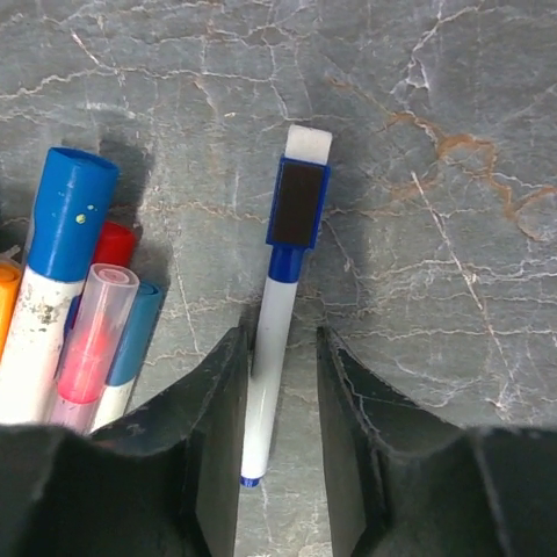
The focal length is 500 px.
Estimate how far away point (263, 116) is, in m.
0.134
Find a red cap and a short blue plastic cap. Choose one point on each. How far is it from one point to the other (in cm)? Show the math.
Red cap: at (117, 238), depth ≈ 13.7 cm
Short blue plastic cap: at (79, 176), depth ≈ 11.8 cm
Difference in the image plane ≈ 1.3 cm
Depth difference = 13.7 - 11.8 = 1.9 cm
Total distance = sqrt(difference in the image plane^2 + depth difference^2) = sqrt(1.3^2 + 1.9^2) = 2.3 cm
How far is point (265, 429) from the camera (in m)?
0.156
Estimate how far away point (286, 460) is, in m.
0.168
